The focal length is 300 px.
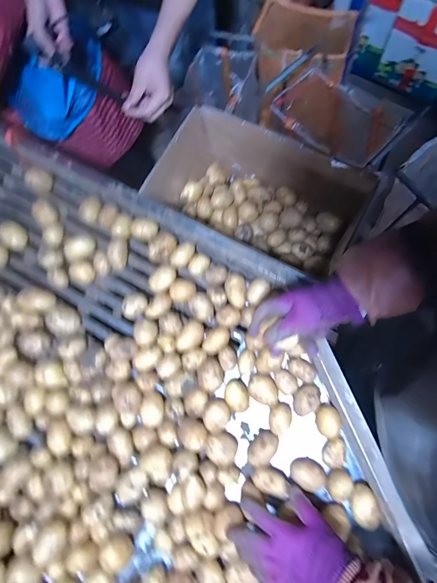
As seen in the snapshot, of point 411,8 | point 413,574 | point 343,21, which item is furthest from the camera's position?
point 411,8

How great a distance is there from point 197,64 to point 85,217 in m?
0.613

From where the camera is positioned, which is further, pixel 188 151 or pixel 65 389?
pixel 188 151

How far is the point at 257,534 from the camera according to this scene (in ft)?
1.423

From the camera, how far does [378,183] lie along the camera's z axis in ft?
1.869

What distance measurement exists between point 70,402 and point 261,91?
3.338ft

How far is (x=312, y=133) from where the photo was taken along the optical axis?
1.060 meters

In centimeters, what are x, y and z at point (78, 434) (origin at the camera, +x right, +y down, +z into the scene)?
(-23.7, 24.1, 51.3)

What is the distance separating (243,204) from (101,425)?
0.552 metres

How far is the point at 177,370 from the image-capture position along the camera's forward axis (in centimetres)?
52.5

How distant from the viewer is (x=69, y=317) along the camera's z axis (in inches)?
22.46

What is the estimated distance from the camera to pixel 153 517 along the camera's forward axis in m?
0.467

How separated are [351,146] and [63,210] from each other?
0.958 meters

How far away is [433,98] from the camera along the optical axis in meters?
1.319

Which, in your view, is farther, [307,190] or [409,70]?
[409,70]

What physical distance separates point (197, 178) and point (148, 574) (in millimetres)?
779

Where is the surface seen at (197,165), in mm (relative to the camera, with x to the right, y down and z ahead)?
(-52, -314, 753)

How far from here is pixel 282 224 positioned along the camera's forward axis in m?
0.733

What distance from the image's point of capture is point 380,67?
4.426 feet

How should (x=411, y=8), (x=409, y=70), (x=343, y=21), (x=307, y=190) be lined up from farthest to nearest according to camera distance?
1. (x=409, y=70)
2. (x=411, y=8)
3. (x=343, y=21)
4. (x=307, y=190)

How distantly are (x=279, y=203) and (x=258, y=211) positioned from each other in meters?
0.054

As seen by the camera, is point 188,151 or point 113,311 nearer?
point 113,311

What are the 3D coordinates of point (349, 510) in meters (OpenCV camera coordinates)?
(0.204, 0.340, 0.472)
